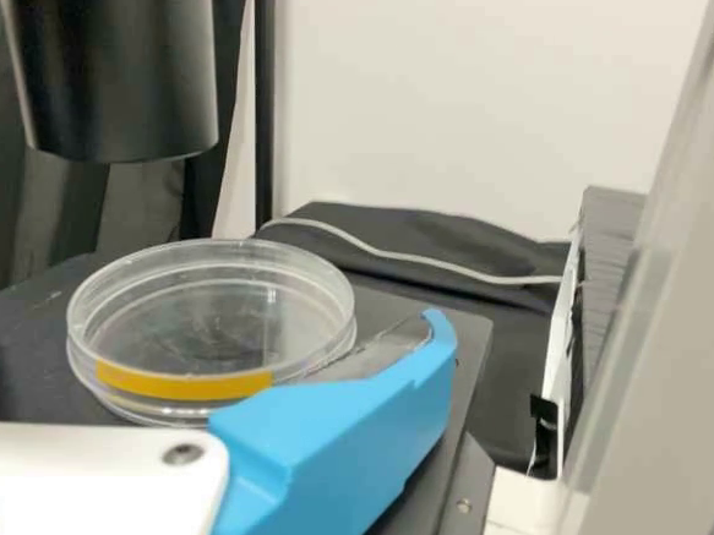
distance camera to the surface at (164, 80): 0.124 m
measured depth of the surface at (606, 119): 0.668 m
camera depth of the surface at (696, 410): 0.099 m
